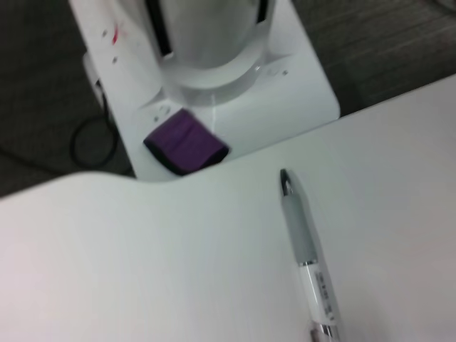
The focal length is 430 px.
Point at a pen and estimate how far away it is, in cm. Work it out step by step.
Pixel: (315, 290)
Endpoints: (296, 258), (316, 252)
Apparent size = sqrt((316 - 296)^2 + (258 - 252)^2) = 21 px
True size: about 1.1 cm
Distance = focal length * true size / apparent size = 430 * 1.1 / 21 = 22.5 cm
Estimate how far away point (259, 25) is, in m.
0.650
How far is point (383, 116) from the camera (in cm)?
26.4
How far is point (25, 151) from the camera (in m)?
1.058
